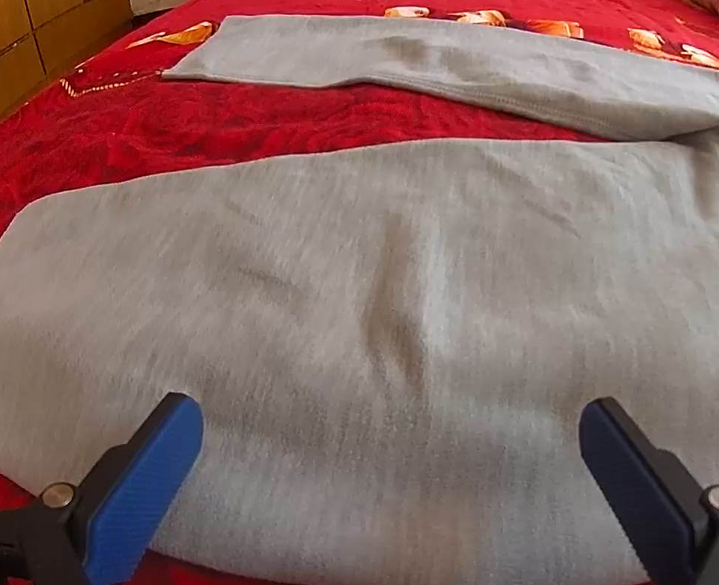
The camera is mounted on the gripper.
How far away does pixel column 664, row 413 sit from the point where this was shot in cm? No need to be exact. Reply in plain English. By my estimate, pixel column 664, row 413 is 11 cm from the camera.
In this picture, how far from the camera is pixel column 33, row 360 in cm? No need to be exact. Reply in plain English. The distance from the camera to pixel column 33, row 360 comes out to 13 cm.
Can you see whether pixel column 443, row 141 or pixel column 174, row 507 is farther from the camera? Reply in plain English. For pixel column 443, row 141 versus pixel column 174, row 507, the deeper object is pixel column 443, row 141.
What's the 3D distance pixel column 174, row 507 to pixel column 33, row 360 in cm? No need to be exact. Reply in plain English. Measured point to point, pixel column 174, row 507 and pixel column 33, row 360 are 8 cm apart.
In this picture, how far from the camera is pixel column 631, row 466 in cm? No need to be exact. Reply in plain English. The range from the camera to pixel column 631, row 466 is 7 cm.
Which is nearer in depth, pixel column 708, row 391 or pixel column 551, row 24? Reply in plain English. Looking at pixel column 708, row 391 and pixel column 551, row 24, the camera sits closer to pixel column 708, row 391.
